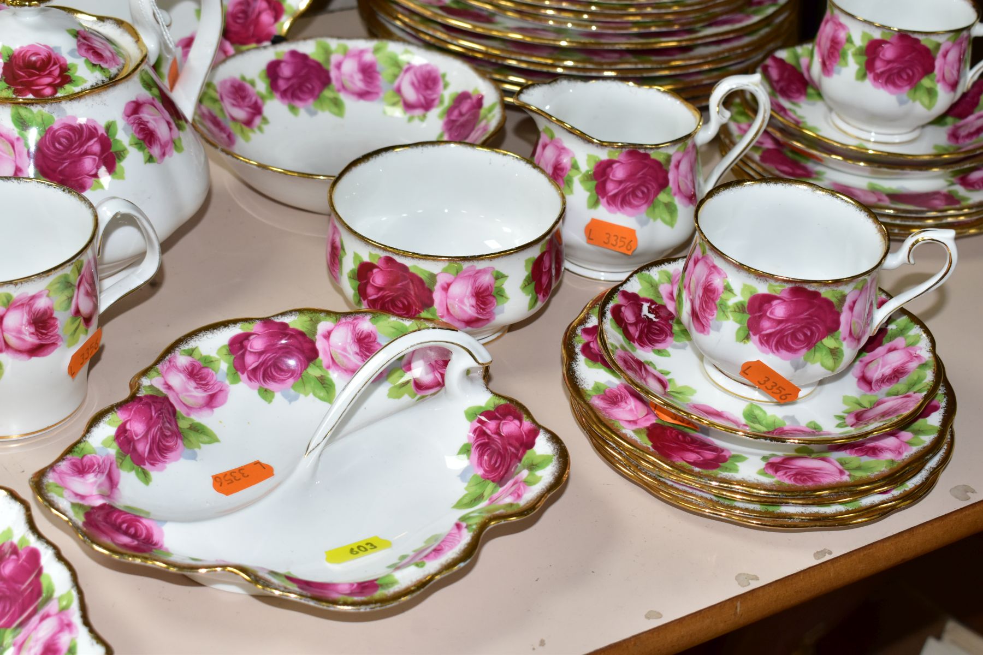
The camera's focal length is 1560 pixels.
Query: Please work out how wide the teacup at x=791, y=280 is. Report lengths in inches. No need to be exact. Number only.
Result: 3
Query: Distance of the teacup at x=791, y=280 from the lens (inches)? No need to be exact. Number only.
Result: 24
Query: Range to the open serving bowl at x=323, y=494 (inches)? No need to be exact. Number only.
Result: 24
Query: How much length does the open serving bowl at x=323, y=494 have (inches)? No need to be exact. Number only.
Result: 8
Query: What's the depth to the stack of saucers at x=752, y=433 (inches)? No need to be exact. Number only.
Result: 24
Query: Okay, and how long is the stack of saucers at x=752, y=433 (inches)? No need to be exact. Number only.
Result: 6
